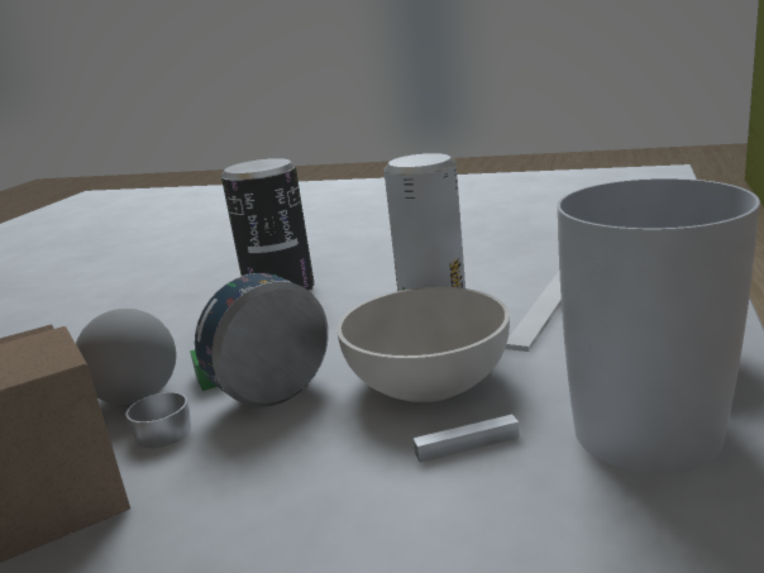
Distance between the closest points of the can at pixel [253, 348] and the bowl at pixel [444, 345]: 1.0 centimetres
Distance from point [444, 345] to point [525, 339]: 6.0 centimetres
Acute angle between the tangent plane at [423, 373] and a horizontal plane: 80 degrees
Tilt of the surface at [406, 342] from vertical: 44 degrees
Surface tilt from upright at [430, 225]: 0 degrees
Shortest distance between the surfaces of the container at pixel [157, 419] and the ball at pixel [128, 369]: 1.2 centimetres
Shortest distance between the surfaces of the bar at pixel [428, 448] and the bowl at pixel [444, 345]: 3.0 centimetres
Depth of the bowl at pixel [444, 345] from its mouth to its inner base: 4.4 centimetres
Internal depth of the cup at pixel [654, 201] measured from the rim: 12.9 centimetres
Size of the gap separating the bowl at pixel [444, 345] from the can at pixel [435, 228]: 0.5 centimetres
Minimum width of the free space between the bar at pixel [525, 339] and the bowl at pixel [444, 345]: 2.4 centimetres
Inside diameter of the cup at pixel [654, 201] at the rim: 9.2 centimetres
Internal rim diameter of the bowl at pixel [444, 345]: 10.8 centimetres
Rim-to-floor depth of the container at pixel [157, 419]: 1.7 centimetres
